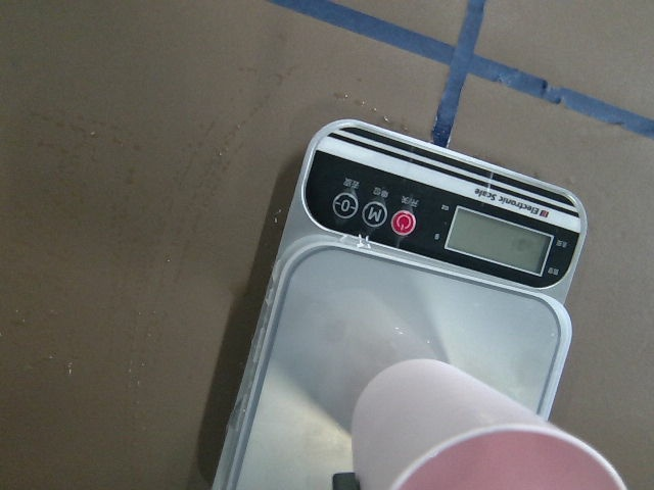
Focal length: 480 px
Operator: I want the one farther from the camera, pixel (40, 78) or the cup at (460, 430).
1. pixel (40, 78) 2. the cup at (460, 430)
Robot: 1
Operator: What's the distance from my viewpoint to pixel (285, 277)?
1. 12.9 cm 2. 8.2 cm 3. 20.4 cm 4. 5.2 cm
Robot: 3
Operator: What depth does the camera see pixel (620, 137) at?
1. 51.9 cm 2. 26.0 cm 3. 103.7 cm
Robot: 2
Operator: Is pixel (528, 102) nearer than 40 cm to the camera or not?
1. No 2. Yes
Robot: 2
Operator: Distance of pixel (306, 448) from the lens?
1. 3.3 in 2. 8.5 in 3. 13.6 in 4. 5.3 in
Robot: 2
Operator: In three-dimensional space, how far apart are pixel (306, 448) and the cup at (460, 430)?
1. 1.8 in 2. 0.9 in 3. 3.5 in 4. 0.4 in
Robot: 3
